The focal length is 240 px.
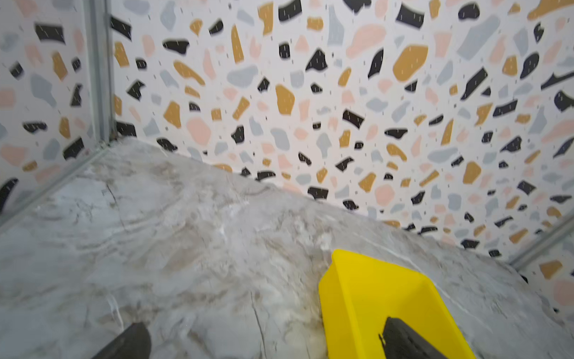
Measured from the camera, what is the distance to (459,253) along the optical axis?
66.9cm

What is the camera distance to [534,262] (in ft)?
2.498

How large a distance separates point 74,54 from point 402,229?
0.794m

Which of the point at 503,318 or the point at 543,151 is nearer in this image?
the point at 503,318

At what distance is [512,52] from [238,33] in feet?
1.715

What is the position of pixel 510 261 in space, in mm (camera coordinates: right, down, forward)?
(663, 232, 752)

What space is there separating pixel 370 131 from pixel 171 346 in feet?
1.765

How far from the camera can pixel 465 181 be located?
26.03 inches

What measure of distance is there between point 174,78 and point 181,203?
0.250m

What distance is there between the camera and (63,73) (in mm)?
388

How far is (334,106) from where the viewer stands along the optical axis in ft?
1.785

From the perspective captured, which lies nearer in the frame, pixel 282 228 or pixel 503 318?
pixel 282 228

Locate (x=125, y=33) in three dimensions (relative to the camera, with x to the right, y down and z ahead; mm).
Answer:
(-304, -254, 442)

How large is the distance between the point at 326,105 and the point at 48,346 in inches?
21.70

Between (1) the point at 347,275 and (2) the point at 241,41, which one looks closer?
(1) the point at 347,275

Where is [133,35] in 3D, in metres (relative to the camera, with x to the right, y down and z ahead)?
(-0.291, -0.252, 0.445)

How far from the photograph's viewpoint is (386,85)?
53.0 centimetres

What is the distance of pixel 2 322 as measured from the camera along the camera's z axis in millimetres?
194

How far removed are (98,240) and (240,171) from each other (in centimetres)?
34.7

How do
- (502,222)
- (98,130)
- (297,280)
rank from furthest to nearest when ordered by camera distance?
(502,222) → (98,130) → (297,280)

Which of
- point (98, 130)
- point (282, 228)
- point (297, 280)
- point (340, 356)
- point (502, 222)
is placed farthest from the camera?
point (502, 222)

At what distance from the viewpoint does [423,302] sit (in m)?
0.374

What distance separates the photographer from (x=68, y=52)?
1.281 ft
